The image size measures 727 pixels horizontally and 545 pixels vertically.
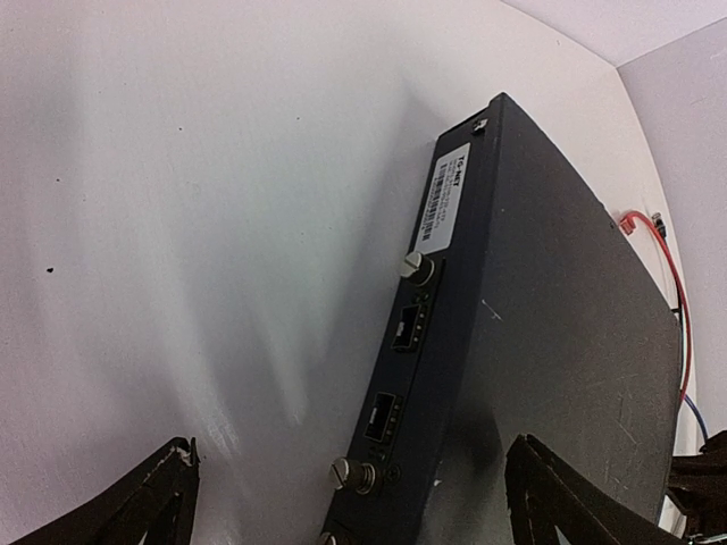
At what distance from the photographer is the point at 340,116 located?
0.144 metres

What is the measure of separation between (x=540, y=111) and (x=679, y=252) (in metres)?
0.469

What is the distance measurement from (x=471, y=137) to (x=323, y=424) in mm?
116

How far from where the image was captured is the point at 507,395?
0.322ft

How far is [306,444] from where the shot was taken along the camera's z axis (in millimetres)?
113

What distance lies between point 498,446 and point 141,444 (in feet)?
0.322

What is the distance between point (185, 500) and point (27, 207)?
9.3cm

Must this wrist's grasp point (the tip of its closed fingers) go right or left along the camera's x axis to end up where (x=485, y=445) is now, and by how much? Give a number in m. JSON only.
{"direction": "right", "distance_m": 0.035}

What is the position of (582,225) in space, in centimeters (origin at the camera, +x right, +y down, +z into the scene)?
(9.7, -1.7, 14.3)

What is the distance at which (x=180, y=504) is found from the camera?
0.081m

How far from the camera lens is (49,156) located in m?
0.087

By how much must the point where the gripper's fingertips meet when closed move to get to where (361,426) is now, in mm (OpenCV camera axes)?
(3, -2, 24)

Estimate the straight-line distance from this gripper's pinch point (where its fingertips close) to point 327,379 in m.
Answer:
0.033

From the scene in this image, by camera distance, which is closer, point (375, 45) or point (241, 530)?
point (241, 530)

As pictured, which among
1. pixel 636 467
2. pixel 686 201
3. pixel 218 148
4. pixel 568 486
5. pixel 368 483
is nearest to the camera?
pixel 568 486

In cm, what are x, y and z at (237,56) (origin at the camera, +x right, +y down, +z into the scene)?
(-4.3, -7.8, 12.6)

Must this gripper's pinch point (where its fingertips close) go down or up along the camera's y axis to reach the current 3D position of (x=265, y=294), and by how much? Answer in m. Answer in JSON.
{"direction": "up", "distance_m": 0.044}

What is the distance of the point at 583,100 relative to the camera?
0.306 meters

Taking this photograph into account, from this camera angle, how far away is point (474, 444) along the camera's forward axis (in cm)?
8.8

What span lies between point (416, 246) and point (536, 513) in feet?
0.316

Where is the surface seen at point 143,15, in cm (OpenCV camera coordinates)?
(-7.7, -9.3, 10.8)

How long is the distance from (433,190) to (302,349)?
3.13 inches

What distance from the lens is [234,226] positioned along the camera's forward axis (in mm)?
115

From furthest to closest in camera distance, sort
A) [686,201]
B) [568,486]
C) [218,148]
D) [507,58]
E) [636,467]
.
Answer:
[686,201], [507,58], [636,467], [218,148], [568,486]

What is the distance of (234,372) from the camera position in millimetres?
107

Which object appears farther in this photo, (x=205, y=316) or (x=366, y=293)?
(x=366, y=293)

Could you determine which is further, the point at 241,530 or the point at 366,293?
the point at 366,293
